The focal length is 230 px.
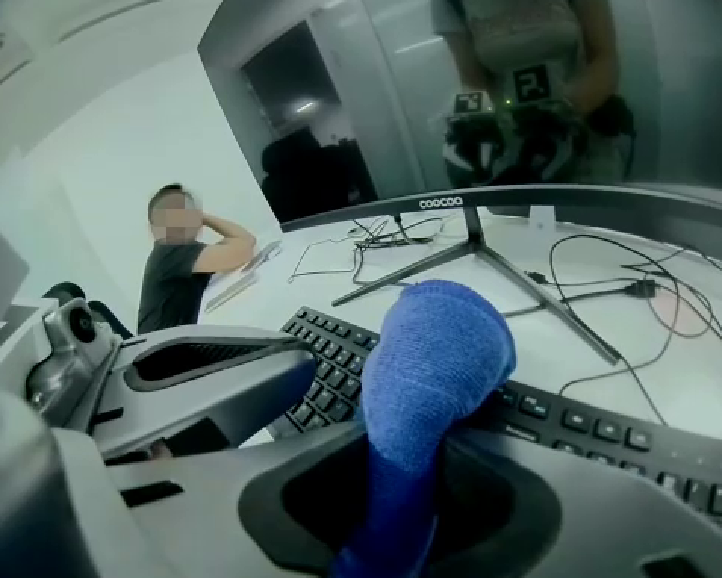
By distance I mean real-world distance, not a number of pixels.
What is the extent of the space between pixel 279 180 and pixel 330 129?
0.447ft

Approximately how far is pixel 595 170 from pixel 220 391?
0.829ft

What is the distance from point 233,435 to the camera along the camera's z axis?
3.03 inches

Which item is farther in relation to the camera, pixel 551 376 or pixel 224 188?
pixel 224 188

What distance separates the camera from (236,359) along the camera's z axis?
9.7cm

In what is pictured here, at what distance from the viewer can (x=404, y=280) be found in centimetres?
30.3

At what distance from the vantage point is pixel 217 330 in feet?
0.415

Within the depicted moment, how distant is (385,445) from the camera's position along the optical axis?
7.3cm

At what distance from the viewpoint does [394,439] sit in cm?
7.3

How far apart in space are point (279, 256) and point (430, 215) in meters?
0.466

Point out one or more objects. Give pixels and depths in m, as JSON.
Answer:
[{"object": "blue cloth", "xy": [427, 354], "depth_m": 0.088}]

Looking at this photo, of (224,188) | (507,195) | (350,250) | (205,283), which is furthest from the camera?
(224,188)

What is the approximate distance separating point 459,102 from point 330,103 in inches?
5.13

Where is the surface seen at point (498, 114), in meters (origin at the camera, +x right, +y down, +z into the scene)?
(0.094, -0.132, 0.127)

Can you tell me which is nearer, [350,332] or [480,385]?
[480,385]

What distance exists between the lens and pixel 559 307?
0.515 ft

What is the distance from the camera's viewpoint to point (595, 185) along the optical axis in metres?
0.107

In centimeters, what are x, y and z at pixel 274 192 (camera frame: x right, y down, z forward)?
(-14.0, -15.3, 35.3)
